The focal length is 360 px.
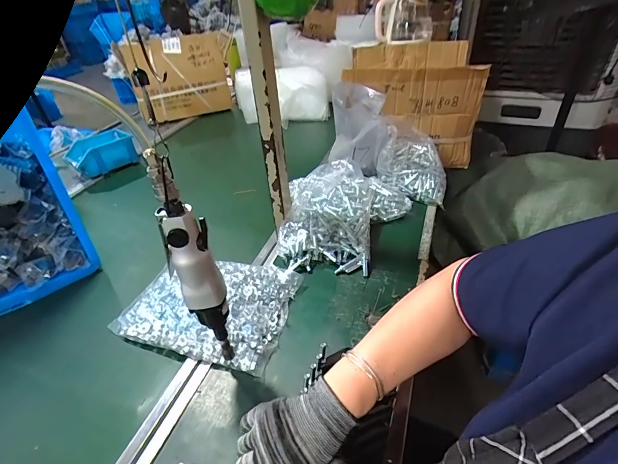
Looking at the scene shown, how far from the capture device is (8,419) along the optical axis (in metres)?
0.49

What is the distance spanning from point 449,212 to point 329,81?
2.088 feet

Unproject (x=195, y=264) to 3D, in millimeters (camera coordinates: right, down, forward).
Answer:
(-131, 37, 411)

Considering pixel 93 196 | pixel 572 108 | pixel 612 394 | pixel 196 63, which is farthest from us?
pixel 572 108

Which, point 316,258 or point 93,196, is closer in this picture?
point 316,258

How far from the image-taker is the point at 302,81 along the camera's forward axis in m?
1.25

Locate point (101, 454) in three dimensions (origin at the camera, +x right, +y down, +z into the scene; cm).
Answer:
(-26.4, 28.3, 45.4)

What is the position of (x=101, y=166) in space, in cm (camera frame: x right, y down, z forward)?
(-61.5, -19.5, 105.6)

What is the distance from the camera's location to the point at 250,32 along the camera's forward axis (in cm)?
49.9

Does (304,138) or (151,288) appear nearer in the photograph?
(151,288)

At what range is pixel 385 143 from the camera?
825mm

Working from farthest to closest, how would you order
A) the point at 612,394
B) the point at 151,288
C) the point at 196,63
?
the point at 196,63, the point at 151,288, the point at 612,394

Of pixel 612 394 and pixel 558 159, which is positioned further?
pixel 558 159

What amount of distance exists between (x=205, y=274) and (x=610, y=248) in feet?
1.23

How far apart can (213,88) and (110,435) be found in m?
1.27

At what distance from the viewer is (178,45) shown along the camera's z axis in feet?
4.30

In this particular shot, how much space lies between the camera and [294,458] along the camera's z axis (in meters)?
0.35

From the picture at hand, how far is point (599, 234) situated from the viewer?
256mm

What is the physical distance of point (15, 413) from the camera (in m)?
0.49

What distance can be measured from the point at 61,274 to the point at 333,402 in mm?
603

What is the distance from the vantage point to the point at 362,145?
84.3 centimetres

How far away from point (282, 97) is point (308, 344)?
0.98 m

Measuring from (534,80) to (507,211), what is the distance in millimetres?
1304
